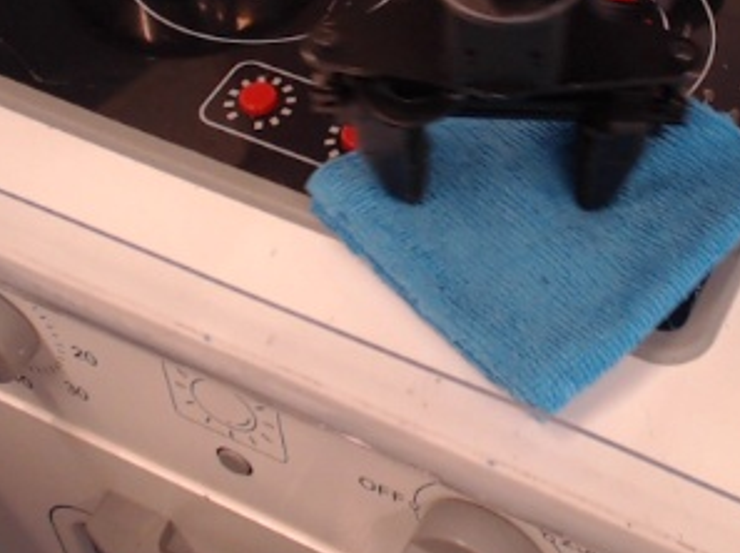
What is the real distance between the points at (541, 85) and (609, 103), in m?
0.02
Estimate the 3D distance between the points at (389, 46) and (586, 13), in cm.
5.3
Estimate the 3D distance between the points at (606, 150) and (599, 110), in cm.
1.2
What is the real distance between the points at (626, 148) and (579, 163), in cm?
2.0
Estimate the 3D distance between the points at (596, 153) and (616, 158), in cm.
0.6
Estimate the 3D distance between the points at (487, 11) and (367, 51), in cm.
5.5
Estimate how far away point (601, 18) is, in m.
0.40
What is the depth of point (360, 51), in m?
0.39
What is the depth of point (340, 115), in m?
0.40
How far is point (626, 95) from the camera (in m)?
0.40
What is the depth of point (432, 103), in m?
0.41
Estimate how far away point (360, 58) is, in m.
0.39
